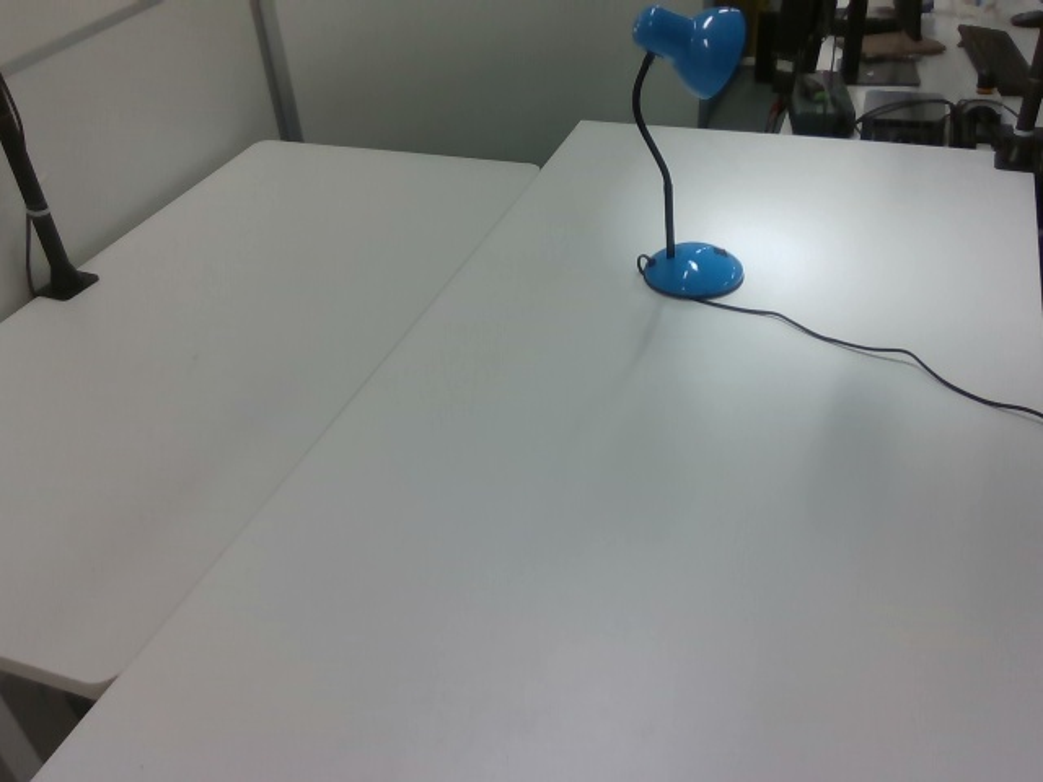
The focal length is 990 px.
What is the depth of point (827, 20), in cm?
106.5
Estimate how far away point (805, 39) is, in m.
1.021
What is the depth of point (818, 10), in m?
1.018
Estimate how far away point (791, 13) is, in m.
0.990
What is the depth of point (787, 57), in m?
1.013
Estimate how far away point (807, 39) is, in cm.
102.3
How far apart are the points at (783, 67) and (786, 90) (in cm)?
2.4
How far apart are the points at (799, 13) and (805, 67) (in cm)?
13.9
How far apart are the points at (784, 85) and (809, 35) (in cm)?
5.4
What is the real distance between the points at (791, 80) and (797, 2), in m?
0.083
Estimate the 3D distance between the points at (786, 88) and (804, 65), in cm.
10.0
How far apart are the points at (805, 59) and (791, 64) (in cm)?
10.2
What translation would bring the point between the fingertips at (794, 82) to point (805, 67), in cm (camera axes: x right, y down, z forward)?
2.1, -2.5, 2.9
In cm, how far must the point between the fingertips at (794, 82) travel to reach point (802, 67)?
4.4
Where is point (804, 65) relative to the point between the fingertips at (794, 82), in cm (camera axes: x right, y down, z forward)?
1.9, -2.7, 2.9
